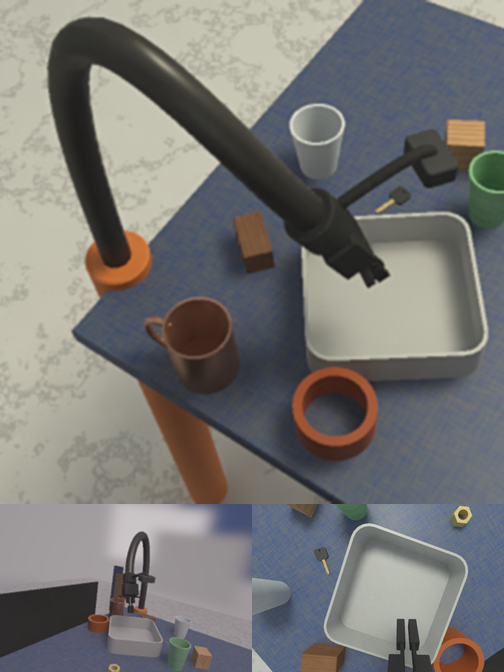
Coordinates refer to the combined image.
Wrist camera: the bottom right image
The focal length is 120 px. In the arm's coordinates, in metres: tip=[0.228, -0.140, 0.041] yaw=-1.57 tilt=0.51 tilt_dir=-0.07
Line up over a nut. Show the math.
Nut: at (464, 514)
Going straight down, the gripper lands at: (401, 604)
Offset right in the image ≈ 0.130 m
Offset up in the image ≈ 0.192 m
Image right, in the arm's axes = (cos(yaw), sin(yaw)) = (cos(-1.57), sin(-1.57)) = (0.001, -1.000)
Image up, in the arm's axes = (-sin(yaw), cos(yaw)) = (1.000, 0.001)
Move = offset right * image right + offset up * image up = 0.130 * (0.001, -1.000) + 0.192 * (1.000, 0.001) = (0.192, -0.130) m
New position = tip + move = (0.228, -0.140) + (0.192, -0.130) = (0.420, -0.270) m
Distance to move = sqrt(0.192^2 + (-0.130)^2) = 0.232 m
Lined up before moving (within 0.02 m)? 0.232 >= 0.02, so no
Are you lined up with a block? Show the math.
Block: at (323, 658)
Going straight down, the gripper lands at: (401, 604)
Offset right in the image ≈ -0.152 m
Offset up in the image ≈ -0.098 m
Image right, in the arm's axes = (cos(yaw), sin(yaw)) = (cos(-1.57), sin(-1.57)) = (0.001, -1.000)
Image up, in the arm's axes = (-sin(yaw), cos(yaw)) = (1.000, 0.001)
Move = offset right * image right + offset up * image up = -0.152 * (0.001, -1.000) + (-0.098) * (1.000, 0.001) = (-0.098, 0.152) m
New position = tip + move = (0.228, -0.140) + (-0.098, 0.152) = (0.130, 0.012) m
Distance to move = sqrt((-0.098)^2 + 0.152^2) = 0.181 m
Lined up (within 0.02 m)? 0.181 >= 0.02, so no
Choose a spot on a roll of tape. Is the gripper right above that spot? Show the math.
Roll of tape: at (468, 657)
Going straight down, the gripper lands at: (401, 604)
Offset right in the image ≈ 0.145 m
Offset up in the image ≈ -0.112 m
Image right, in the arm's axes = (cos(yaw), sin(yaw)) = (cos(-1.57), sin(-1.57)) = (0.001, -1.000)
Image up, in the arm's axes = (-sin(yaw), cos(yaw)) = (1.000, 0.001)
Move = offset right * image right + offset up * image up = 0.145 * (0.001, -1.000) + (-0.112) * (1.000, 0.001) = (-0.112, -0.145) m
New position = tip + move = (0.228, -0.140) + (-0.112, -0.145) = (0.116, -0.285) m
Distance to move = sqrt((-0.112)^2 + (-0.145)^2) = 0.183 m
Lined up (within 0.02 m)? 0.183 >= 0.02, so no
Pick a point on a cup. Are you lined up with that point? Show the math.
Cup: at (265, 595)
Going straight down, the gripper lands at: (401, 604)
Offset right in the image ≈ -0.237 m
Offset up in the image ≈ 0.027 m
Image right, in the arm's axes = (cos(yaw), sin(yaw)) = (cos(-1.57), sin(-1.57)) = (0.001, -1.000)
Image up, in the arm's axes = (-sin(yaw), cos(yaw)) = (1.000, 0.001)
Move = offset right * image right + offset up * image up = -0.237 * (0.001, -1.000) + 0.027 * (1.000, 0.001) = (0.027, 0.237) m
New position = tip + move = (0.228, -0.140) + (0.027, 0.237) = (0.255, 0.097) m
Distance to move = sqrt(0.027^2 + 0.237^2) = 0.239 m
Lined up (within 0.02 m)? 0.239 >= 0.02, so no
